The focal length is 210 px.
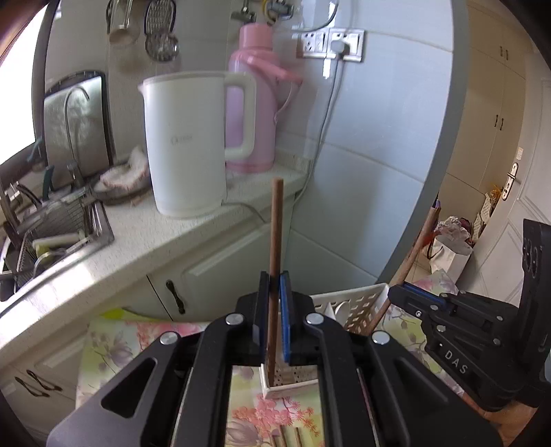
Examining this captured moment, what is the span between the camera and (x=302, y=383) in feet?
0.424

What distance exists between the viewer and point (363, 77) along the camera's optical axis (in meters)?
0.350

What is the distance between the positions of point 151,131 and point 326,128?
39.1cm

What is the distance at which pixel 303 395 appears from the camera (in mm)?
224

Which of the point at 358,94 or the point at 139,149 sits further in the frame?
the point at 139,149

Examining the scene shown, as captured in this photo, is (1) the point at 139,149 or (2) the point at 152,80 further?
(1) the point at 139,149

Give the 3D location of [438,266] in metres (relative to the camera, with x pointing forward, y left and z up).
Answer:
(1.264, -1.272, -0.309)

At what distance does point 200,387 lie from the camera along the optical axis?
0.135ft

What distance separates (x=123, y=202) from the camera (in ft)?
1.268

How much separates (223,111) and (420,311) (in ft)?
1.279

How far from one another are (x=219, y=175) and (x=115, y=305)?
319 millimetres

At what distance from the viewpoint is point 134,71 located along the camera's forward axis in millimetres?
403

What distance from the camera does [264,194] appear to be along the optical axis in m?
0.462

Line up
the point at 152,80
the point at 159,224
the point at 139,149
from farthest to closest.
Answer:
1. the point at 139,149
2. the point at 159,224
3. the point at 152,80

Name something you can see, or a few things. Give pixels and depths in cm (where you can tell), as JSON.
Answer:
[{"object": "brown chopstick", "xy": [276, 237]}, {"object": "sink", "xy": [52, 241]}, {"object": "pink thermos", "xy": [265, 115], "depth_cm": 45.8}, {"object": "white perforated utensil basket", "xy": [358, 303], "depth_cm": 21.6}, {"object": "white kettle", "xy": [186, 144], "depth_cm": 29.3}]

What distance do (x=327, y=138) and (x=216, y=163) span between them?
0.948 feet

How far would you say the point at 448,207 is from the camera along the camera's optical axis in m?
1.650

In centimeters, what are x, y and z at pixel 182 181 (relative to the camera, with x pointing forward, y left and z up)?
(32.6, 15.4, 7.5)
